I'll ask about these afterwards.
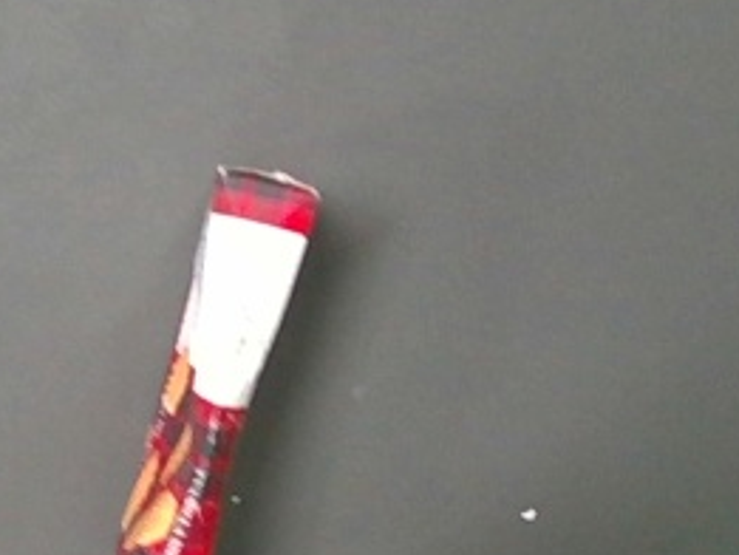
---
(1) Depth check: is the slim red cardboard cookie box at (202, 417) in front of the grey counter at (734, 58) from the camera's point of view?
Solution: yes
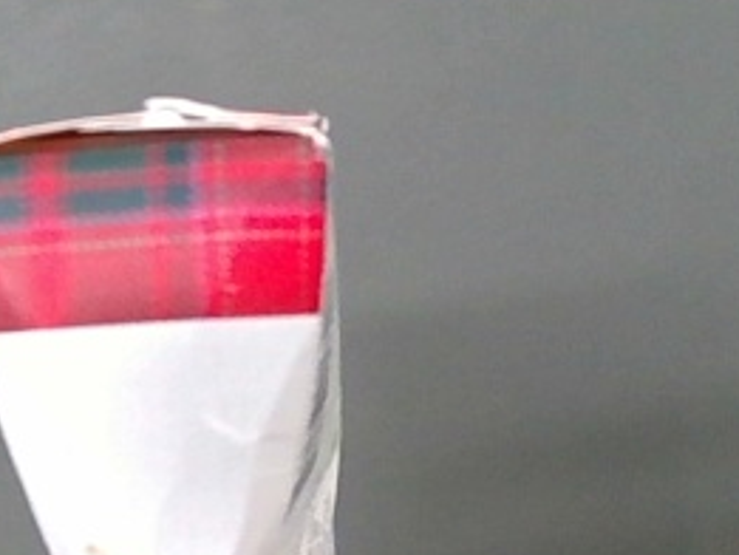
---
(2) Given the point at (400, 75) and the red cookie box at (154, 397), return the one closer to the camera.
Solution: the red cookie box at (154, 397)
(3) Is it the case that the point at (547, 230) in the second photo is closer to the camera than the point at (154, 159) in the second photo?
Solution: no
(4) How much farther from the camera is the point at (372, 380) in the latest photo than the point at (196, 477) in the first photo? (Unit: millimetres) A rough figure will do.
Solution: 135 millimeters
